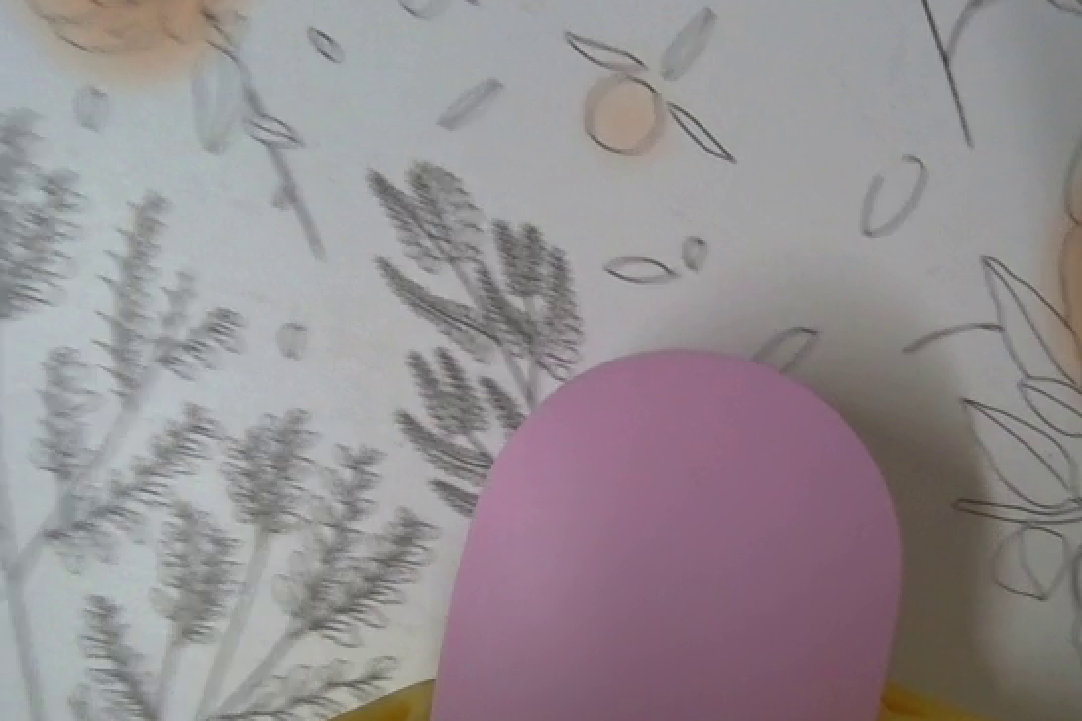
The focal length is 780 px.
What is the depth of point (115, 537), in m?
0.096
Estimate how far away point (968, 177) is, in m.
0.093
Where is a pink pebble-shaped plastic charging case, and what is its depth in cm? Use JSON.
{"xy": [678, 599], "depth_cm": 6.7}
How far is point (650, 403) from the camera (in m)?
0.068
